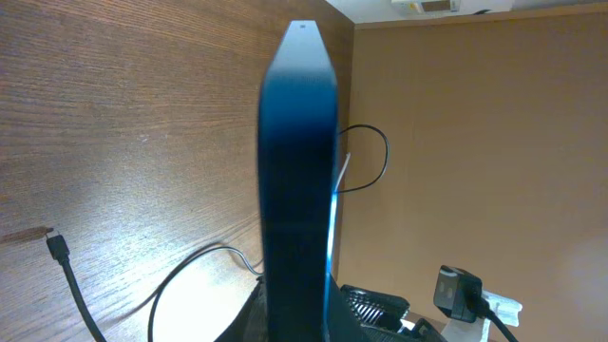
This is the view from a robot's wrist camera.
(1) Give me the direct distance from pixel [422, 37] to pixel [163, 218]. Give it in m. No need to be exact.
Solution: About 0.75 metres
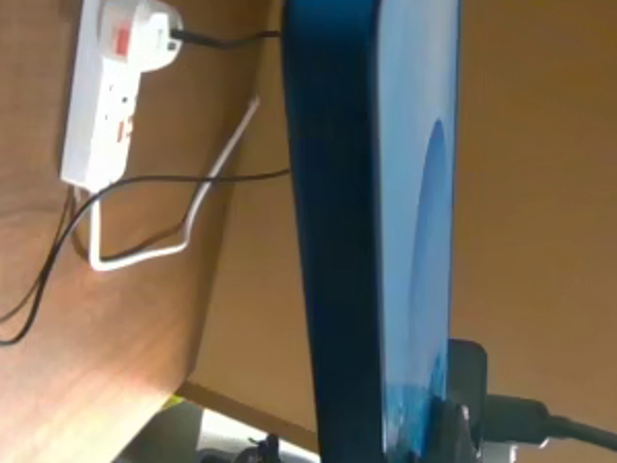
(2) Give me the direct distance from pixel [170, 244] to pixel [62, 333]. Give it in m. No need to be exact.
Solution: About 0.20 metres
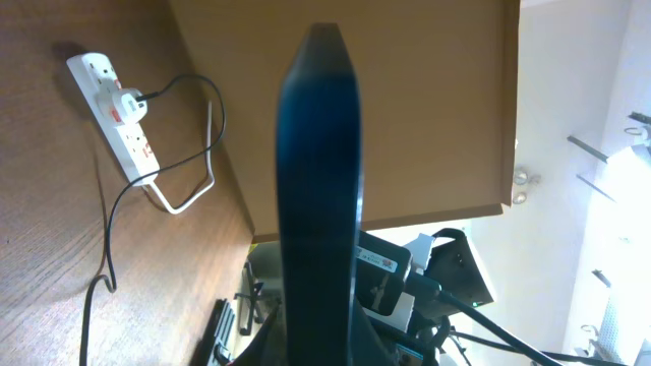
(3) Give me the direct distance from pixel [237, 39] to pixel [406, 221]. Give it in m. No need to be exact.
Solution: About 0.69 metres
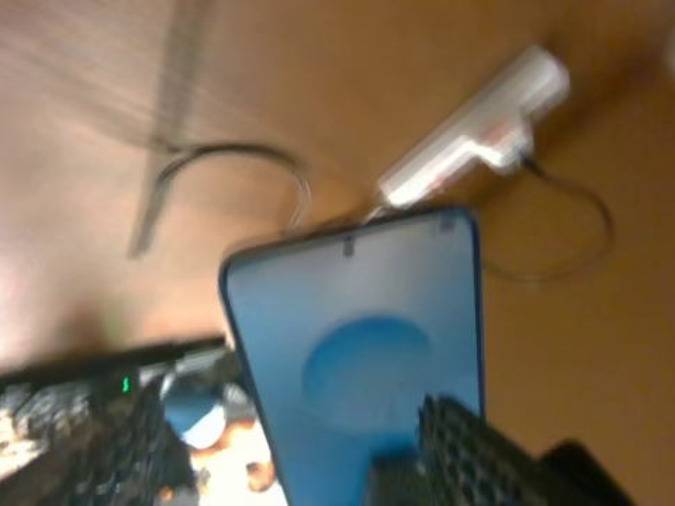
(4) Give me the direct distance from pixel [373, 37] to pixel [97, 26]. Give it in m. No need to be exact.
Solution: About 0.18 metres
